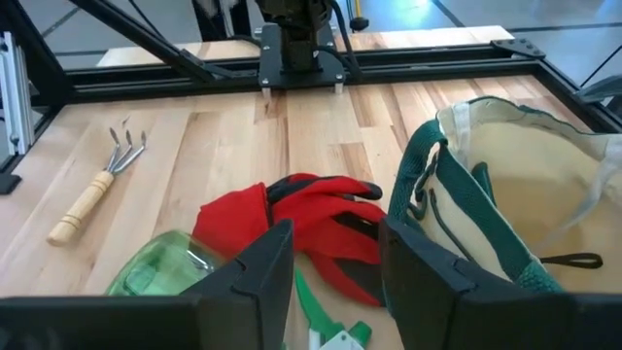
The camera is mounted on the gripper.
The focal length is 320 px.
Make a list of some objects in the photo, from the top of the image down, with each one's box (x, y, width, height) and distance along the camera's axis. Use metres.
- green and beige bag: [389, 97, 233, 196]; 0.228 m
- red and black glove: [192, 174, 193, 132]; 0.250 m
- green plastic bottle: [106, 230, 116, 66]; 0.209 m

